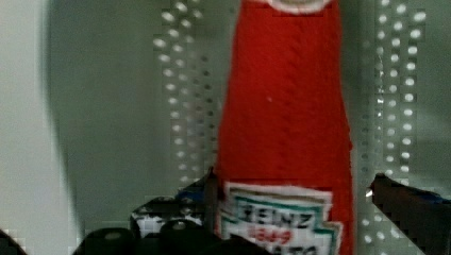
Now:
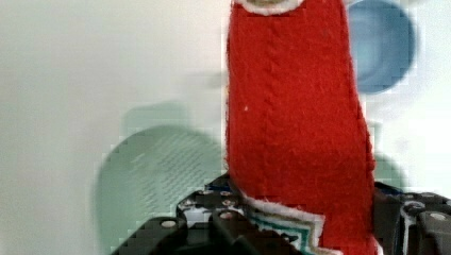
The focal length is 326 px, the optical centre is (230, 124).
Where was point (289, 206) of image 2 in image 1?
moved
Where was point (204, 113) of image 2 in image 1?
out of view
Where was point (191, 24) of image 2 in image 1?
out of view
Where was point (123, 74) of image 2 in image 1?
out of view
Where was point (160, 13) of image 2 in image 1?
out of view
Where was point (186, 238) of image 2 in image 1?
on the gripper
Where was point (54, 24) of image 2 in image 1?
out of view
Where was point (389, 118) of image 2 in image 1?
out of view
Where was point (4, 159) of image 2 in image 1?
out of view
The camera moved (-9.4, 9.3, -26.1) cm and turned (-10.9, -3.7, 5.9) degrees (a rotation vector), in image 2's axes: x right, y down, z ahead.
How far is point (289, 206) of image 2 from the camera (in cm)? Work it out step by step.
Same point in image 1: it moved, so can't triangulate
Estimated depth ≈ 12.4 cm
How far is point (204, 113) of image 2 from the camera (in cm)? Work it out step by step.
Same point in image 1: out of view, so can't triangulate
Estimated depth ≈ 42.6 cm
